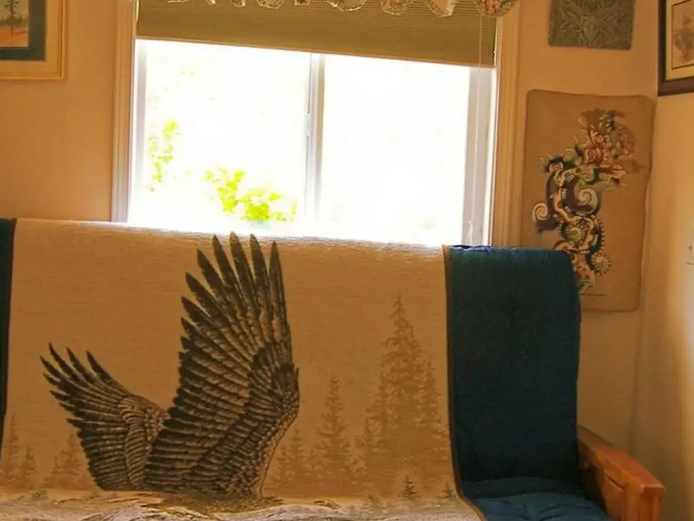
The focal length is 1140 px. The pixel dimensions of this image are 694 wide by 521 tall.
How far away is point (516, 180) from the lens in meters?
3.67

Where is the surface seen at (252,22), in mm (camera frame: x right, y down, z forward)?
(-297, -736, 3584)

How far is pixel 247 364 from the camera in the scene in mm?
3238

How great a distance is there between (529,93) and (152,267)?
131 cm

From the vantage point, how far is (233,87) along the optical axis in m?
3.64

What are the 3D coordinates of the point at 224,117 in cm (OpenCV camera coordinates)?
(-39, -45, 365)

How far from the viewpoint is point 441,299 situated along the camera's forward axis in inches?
132

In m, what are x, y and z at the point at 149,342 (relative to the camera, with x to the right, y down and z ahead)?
(-0.56, 0.23, 3.21)

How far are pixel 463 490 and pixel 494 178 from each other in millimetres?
1008

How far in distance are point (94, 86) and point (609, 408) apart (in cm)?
194

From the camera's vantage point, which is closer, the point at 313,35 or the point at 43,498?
the point at 43,498

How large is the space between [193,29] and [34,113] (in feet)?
1.85

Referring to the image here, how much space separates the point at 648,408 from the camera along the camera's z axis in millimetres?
3650

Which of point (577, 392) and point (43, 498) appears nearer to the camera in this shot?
point (43, 498)

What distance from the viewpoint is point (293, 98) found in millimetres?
3669

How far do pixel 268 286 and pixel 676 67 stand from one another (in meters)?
1.35

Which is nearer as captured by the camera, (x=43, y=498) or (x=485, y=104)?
(x=43, y=498)

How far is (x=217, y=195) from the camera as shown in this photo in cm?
366

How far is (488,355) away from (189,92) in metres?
1.24

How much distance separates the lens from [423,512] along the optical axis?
301cm

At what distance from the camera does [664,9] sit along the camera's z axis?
3.57m
